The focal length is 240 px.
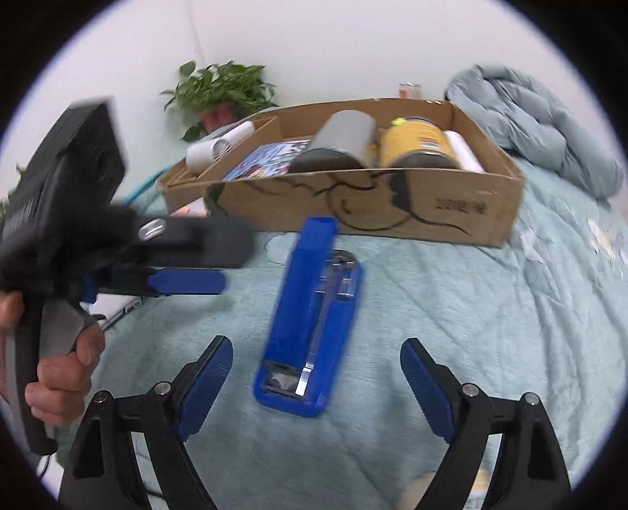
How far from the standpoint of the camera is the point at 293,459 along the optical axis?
11.9 cm

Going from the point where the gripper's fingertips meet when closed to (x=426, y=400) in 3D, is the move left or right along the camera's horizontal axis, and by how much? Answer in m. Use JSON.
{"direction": "right", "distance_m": 0.043}

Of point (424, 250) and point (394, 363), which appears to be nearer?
point (394, 363)

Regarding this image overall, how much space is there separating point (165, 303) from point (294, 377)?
190mm

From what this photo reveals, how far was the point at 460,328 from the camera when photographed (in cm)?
15.9

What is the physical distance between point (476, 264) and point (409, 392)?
0.138 m

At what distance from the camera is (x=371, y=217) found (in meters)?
0.219

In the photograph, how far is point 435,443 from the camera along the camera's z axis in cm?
10.8

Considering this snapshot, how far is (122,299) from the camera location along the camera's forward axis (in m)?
0.251

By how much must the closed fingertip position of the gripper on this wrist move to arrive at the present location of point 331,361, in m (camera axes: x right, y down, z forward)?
(0.009, 0.027, 0.026)

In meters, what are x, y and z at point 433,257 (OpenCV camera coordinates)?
(0.112, -0.010, 0.214)

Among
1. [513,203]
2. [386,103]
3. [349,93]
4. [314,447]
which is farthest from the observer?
[349,93]

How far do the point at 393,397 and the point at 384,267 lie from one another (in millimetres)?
119

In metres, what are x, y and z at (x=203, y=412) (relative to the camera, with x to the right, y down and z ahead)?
(-0.044, 0.056, 0.074)

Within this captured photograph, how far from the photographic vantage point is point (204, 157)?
1.016 feet

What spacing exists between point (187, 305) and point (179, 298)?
1.8cm

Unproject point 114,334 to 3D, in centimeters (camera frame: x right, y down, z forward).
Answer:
(-26.3, 8.7, 22.5)

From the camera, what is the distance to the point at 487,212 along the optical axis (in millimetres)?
175

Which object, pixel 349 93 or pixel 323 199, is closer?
pixel 323 199

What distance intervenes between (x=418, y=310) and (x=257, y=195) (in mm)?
184

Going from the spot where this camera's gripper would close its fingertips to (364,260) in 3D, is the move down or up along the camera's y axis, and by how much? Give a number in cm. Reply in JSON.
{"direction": "up", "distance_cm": 4.3}

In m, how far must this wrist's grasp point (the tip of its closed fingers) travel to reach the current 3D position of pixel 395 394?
0.070

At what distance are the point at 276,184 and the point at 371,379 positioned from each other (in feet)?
0.604

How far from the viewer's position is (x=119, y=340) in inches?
8.53

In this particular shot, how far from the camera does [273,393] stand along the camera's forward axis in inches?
5.79

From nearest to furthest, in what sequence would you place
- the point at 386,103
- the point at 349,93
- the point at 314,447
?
1. the point at 314,447
2. the point at 386,103
3. the point at 349,93
